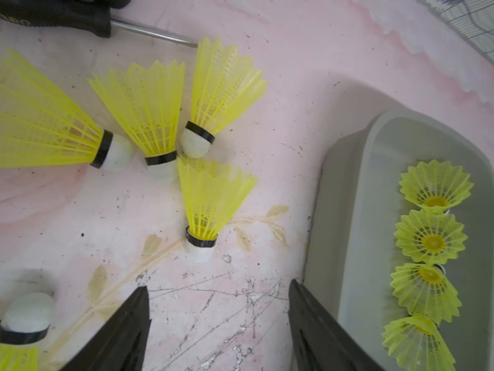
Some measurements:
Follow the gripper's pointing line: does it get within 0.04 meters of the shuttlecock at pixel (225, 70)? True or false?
False.

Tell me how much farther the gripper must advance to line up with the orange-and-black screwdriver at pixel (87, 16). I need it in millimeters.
Approximately 115 millimeters.

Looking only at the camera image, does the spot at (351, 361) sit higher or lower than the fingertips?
Lower.

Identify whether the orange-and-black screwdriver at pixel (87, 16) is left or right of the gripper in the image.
Left.

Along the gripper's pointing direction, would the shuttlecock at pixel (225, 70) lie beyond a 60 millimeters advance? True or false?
True.

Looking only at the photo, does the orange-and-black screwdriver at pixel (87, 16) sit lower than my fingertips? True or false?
False.

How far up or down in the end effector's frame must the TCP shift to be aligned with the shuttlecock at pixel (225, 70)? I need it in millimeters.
Up: 87 millimeters.

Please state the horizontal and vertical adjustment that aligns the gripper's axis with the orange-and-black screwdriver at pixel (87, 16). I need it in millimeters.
Left: 92 millimeters and up: 118 millimeters.

